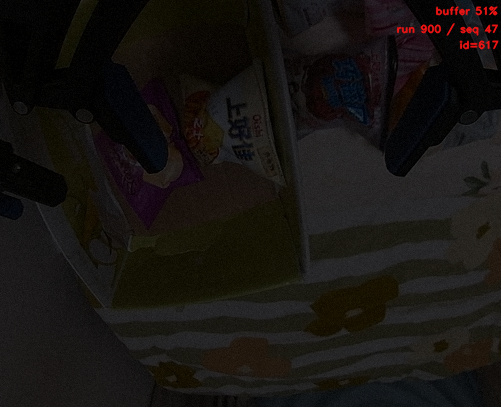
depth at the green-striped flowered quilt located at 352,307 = 658 mm
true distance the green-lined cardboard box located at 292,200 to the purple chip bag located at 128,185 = 172 mm
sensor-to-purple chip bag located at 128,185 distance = 265 mm
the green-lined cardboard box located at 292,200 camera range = 234 mm
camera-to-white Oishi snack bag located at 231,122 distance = 232 mm
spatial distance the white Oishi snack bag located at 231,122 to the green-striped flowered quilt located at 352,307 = 632 mm
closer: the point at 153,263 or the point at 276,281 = The point at 276,281
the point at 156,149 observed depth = 108 mm
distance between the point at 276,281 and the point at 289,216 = 69 mm
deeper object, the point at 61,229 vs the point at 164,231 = The point at 164,231
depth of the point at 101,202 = 316 mm
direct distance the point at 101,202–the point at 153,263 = 111 mm
